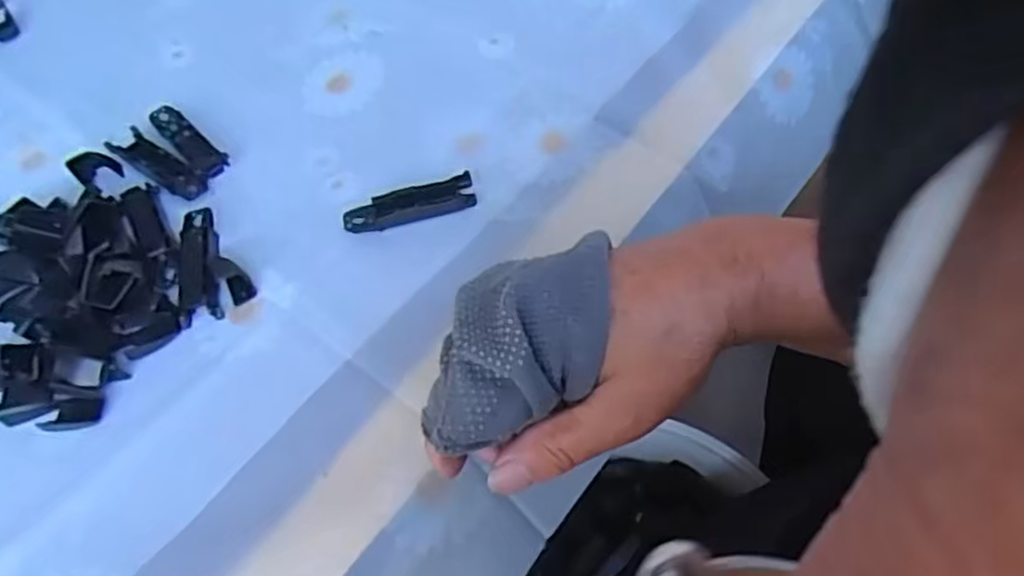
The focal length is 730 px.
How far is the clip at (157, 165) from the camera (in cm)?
37.9
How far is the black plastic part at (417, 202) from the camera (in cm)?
36.0
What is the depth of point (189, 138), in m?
0.389
